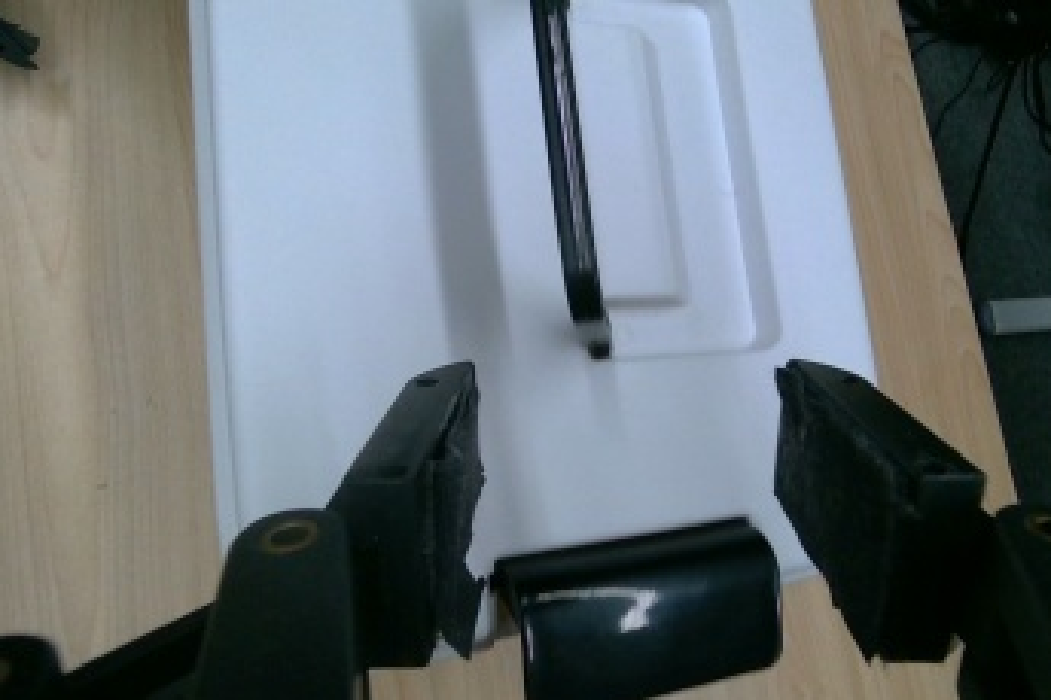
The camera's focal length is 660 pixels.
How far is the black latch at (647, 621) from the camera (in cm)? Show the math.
Real span ~ 3.5 cm
Opposite edges: (627, 538), (665, 692)
Span in the image = sqrt((665 - 627)**2 + (692 - 538)**2) = 159 px
Distance = focal length * real span / span in the image = 660 * 3.5 / 159 = 14.5 cm
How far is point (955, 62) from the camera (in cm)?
133.0
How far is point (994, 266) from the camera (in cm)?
128.9
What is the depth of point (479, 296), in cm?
16.5
